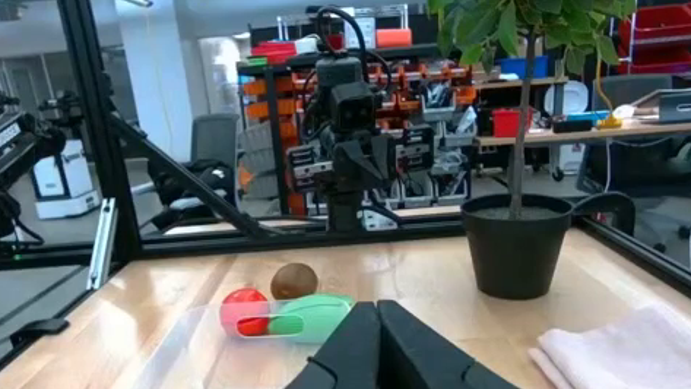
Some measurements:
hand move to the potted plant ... right: 5.1 inches; up: 3.8 inches; forward: 13.5 inches
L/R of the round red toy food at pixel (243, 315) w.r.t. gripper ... left
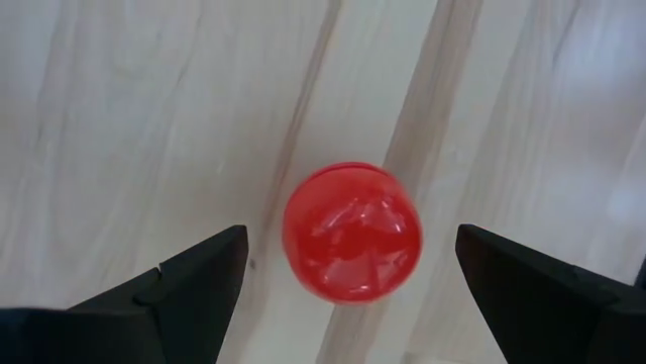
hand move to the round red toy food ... left: 0.1 inches; up: 0.2 inches; forward: 0.2 inches
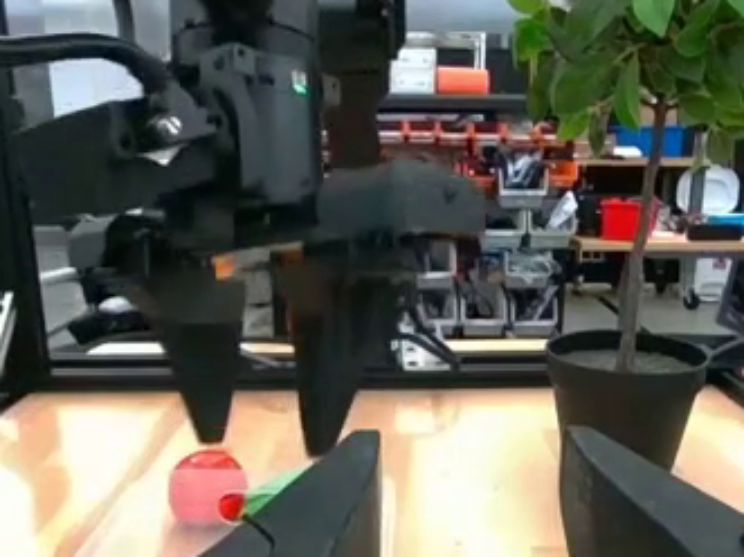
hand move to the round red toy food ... left: 5.4 inches; down: 7.9 inches; forward: 12.5 inches
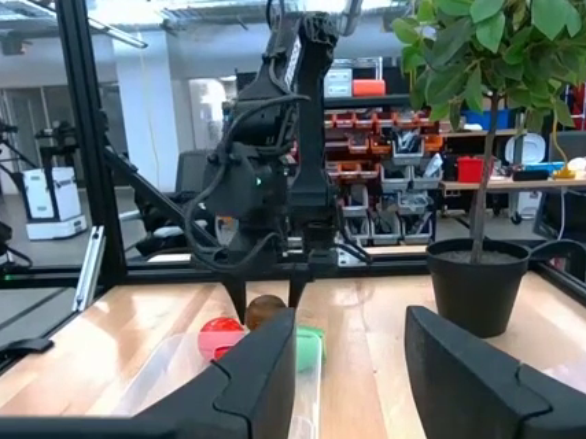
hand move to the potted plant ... right: 5.6 inches; up: 3.2 inches; forward: 11.7 inches
